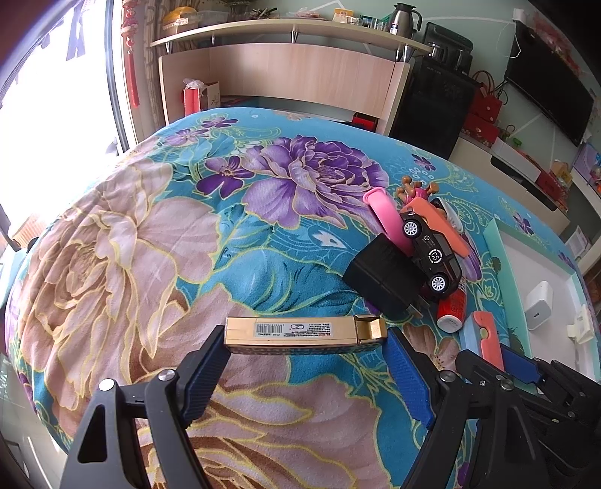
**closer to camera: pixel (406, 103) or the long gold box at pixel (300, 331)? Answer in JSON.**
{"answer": "long gold box at pixel (300, 331)"}

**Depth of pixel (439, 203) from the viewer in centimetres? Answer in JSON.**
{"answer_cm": 22.0}

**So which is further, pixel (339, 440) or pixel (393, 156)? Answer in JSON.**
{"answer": "pixel (393, 156)"}

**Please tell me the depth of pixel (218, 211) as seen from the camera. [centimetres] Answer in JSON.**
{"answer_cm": 20.4}

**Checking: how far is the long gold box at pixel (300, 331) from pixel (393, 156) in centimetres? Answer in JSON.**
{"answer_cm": 32.9}

